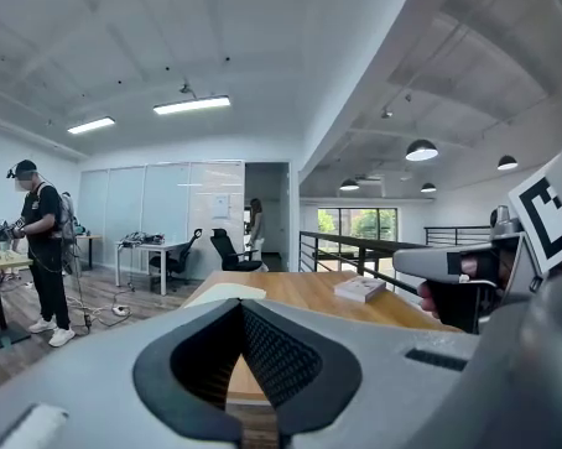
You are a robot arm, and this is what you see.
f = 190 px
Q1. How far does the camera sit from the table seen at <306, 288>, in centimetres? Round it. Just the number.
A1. 99

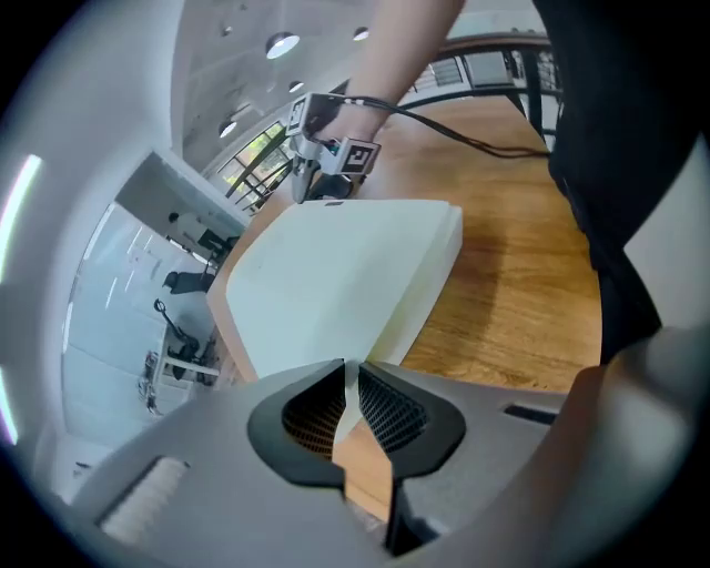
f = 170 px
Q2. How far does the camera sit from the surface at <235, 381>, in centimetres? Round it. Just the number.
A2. 140

